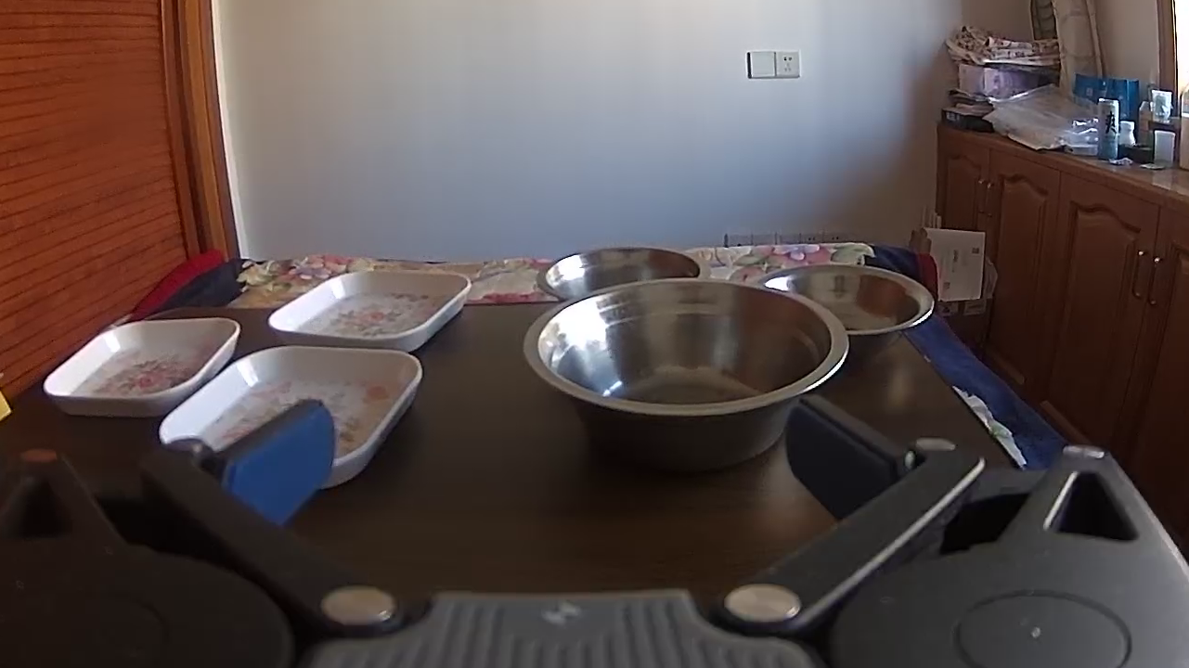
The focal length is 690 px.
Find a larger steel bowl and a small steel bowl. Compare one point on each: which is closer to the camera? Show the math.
Larger steel bowl: at (677, 373), depth ≈ 41.3 cm
Small steel bowl: at (877, 306), depth ≈ 46.0 cm
Compare the depths: 41.3 < 46.0
Closer to the camera: larger steel bowl
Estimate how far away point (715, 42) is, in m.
2.10
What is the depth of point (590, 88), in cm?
217.2
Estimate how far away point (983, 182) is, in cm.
177.6
